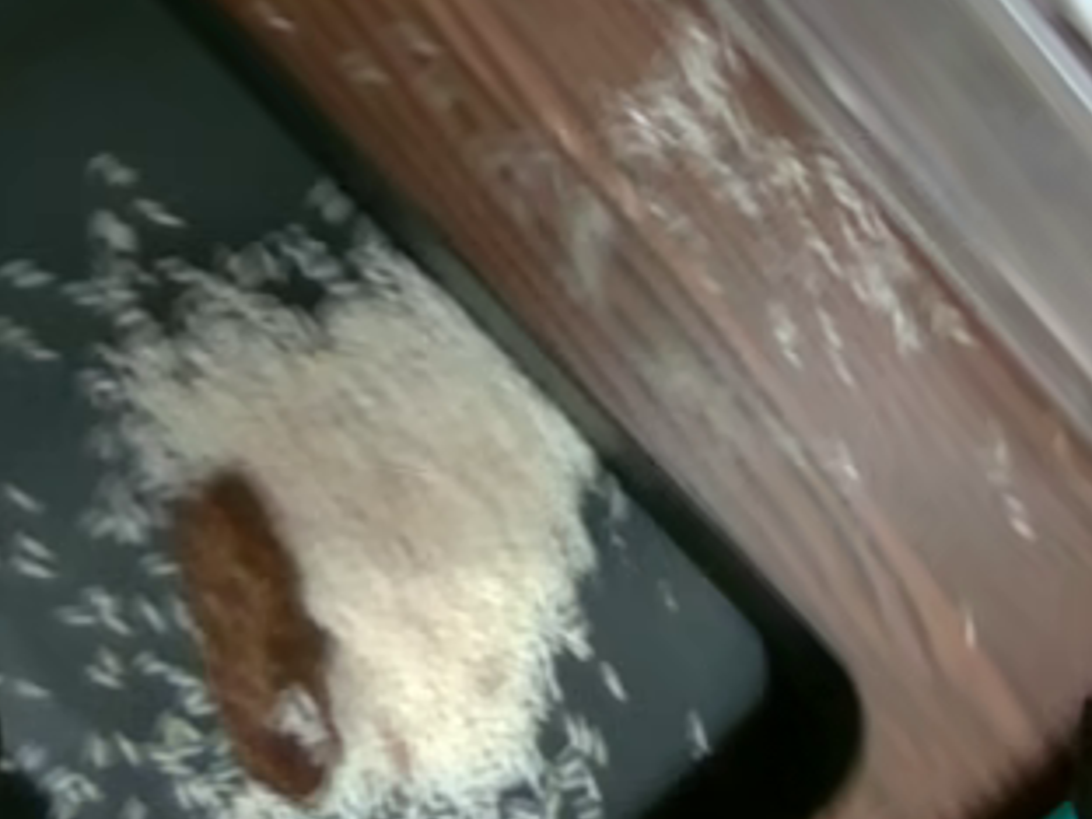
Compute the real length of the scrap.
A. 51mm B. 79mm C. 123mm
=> B
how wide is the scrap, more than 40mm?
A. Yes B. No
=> B
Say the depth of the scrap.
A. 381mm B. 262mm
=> B
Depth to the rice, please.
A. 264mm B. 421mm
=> A
